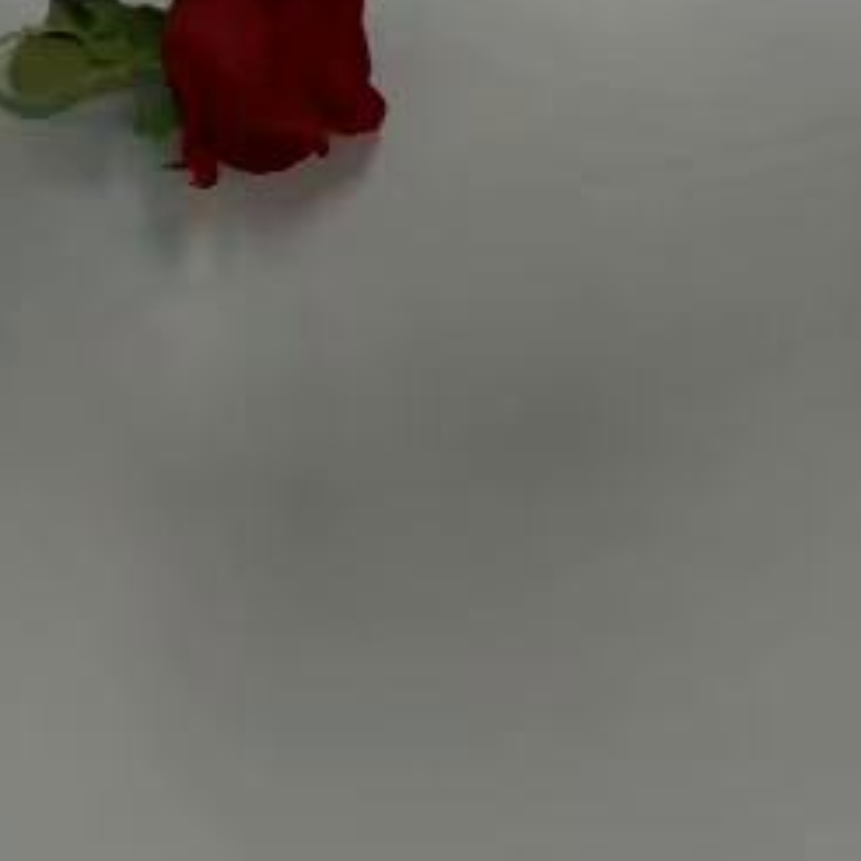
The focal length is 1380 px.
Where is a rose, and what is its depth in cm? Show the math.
Pixel: (257, 43)
Edges: (162, 54), (363, 28)
Span in pixels = sqrt((363 - 162)**2 + (54 - 28)**2) = 203 px
Real span ~ 6.6 cm
Distance = focal length * real span / span in pixels = 1380 * 6.6 / 203 = 44.9 cm
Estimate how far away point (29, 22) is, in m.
0.51
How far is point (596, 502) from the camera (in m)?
0.40
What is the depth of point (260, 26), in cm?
42.3
